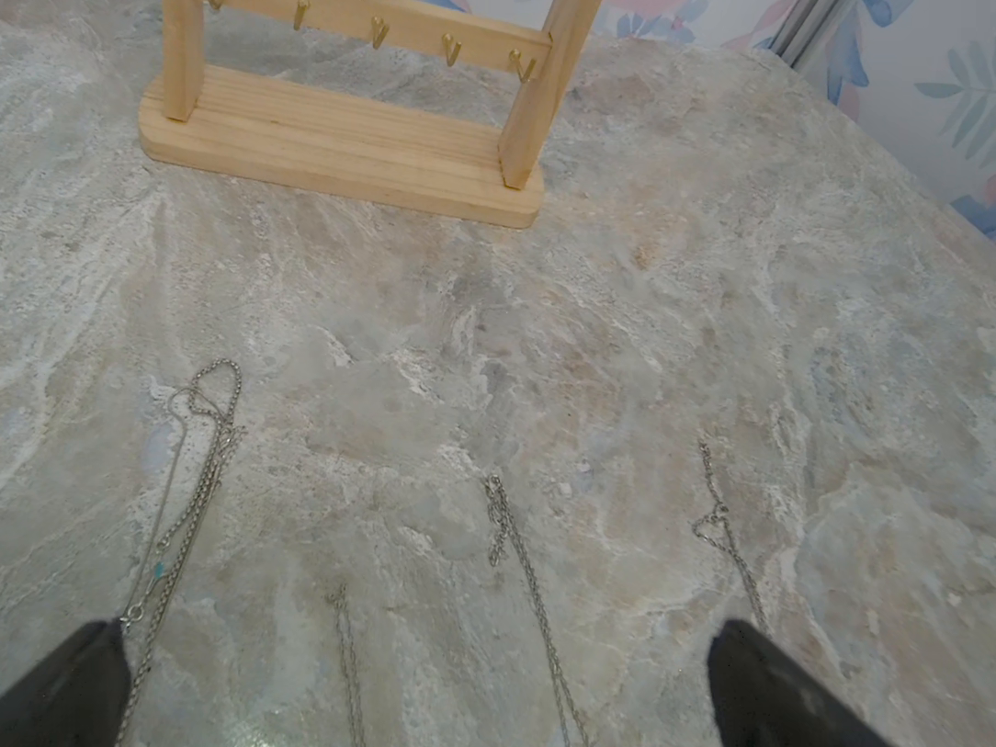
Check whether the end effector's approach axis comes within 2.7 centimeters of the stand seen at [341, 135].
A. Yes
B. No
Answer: B
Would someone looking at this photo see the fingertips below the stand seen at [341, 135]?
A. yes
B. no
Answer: A
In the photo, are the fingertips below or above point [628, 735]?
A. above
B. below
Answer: A
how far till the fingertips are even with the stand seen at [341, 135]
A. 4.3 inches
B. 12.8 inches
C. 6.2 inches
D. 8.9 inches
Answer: B
